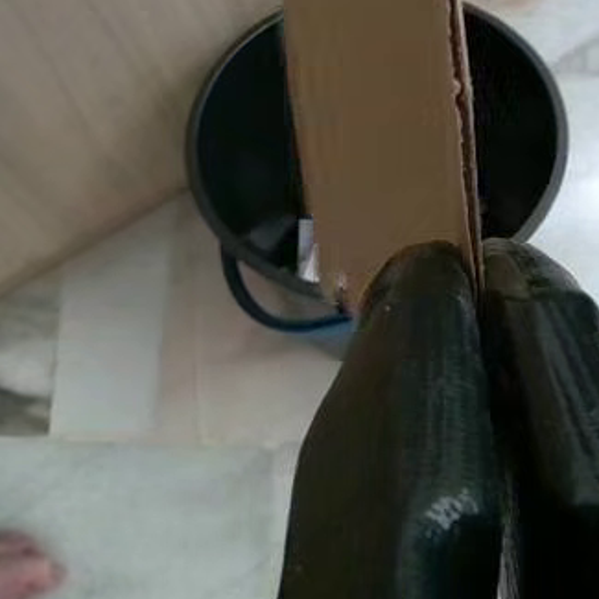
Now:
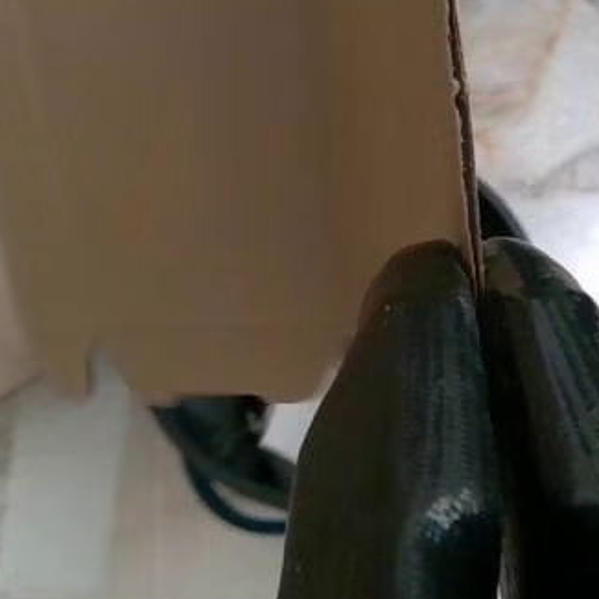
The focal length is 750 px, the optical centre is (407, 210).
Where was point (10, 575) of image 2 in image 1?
[65, 421]
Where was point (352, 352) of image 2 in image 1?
on the gripper
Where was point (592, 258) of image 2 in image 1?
out of view
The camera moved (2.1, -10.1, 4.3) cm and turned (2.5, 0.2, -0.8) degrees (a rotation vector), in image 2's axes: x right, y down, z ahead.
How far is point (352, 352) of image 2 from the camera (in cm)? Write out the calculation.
Match in image 1: it moves with the camera, so can't triangulate
Depth ≈ 7.3 cm
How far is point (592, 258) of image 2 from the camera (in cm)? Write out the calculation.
Match in image 1: out of view, so can't triangulate
Depth ≈ 84.5 cm
